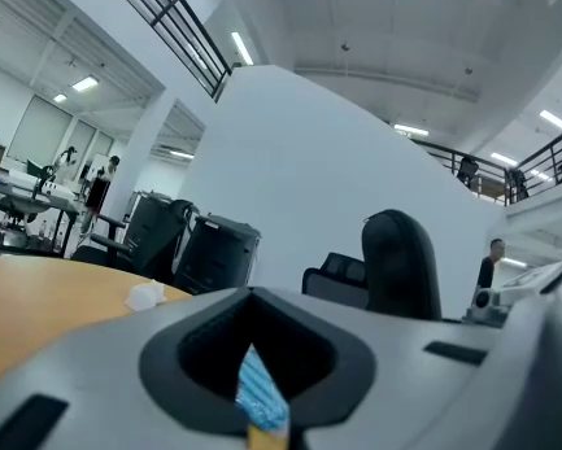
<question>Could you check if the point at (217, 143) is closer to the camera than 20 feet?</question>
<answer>Yes.</answer>
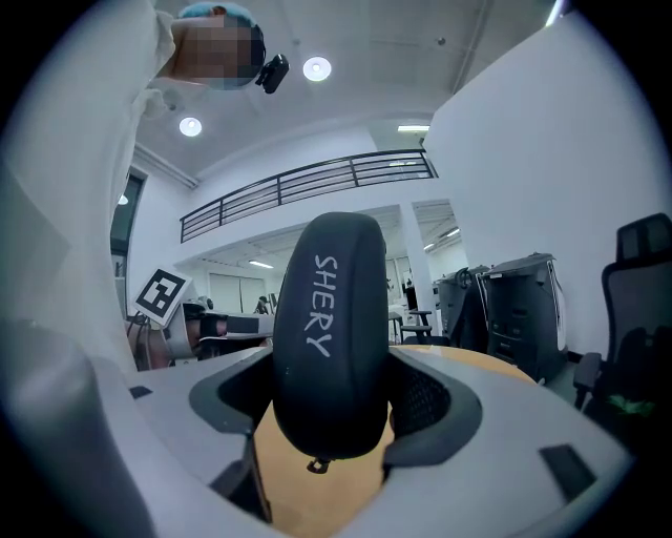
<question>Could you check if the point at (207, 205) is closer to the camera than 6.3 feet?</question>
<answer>No.</answer>
